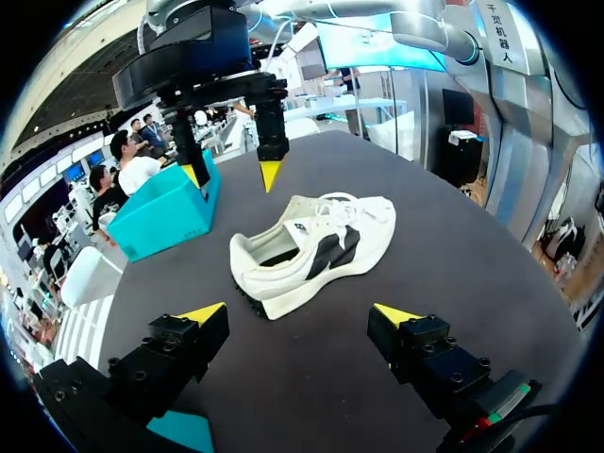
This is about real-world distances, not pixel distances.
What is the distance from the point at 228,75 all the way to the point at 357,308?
0.298 m

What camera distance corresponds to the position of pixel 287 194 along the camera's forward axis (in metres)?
0.530

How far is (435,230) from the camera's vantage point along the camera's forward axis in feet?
1.063

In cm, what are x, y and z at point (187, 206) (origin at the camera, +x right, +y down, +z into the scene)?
(-26.1, -5.7, 40.8)

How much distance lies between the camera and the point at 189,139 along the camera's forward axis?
0.169 metres

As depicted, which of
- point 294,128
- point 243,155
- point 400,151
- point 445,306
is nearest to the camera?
point 445,306

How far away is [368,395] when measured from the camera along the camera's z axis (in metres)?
0.158

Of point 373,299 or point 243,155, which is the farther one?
point 243,155

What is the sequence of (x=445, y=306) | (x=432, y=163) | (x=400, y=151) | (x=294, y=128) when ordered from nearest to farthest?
(x=445, y=306)
(x=294, y=128)
(x=432, y=163)
(x=400, y=151)

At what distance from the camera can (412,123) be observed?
162.0 cm

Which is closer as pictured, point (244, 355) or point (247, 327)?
point (244, 355)

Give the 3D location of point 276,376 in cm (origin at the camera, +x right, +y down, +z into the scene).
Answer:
(-2.9, 17.9, 19.8)

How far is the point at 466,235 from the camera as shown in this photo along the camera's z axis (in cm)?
29.3

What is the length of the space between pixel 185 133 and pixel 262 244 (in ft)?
0.584

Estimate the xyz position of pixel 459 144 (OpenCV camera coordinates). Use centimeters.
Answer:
(156.4, -84.9, 136.1)

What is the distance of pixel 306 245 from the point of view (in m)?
0.240

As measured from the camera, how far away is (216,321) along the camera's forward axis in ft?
0.280

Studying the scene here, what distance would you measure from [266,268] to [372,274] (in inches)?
6.46

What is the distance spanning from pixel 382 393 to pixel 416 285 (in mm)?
163

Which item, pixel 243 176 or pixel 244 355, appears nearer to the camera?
pixel 244 355

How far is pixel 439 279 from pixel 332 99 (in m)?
2.244

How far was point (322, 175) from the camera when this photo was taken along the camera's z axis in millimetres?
579

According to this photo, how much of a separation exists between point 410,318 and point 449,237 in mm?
327
